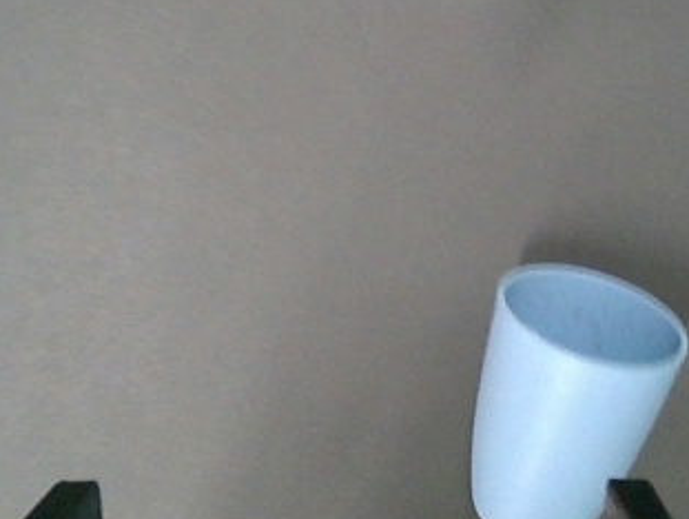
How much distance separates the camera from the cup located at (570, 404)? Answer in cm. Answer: 31.1
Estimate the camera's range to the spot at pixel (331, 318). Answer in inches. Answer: 15.6
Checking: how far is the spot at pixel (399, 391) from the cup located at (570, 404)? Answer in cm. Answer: 11.2
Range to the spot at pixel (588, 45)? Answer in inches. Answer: 13.6
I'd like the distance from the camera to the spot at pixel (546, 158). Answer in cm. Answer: 36.5
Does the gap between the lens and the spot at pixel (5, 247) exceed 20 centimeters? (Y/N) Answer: Y
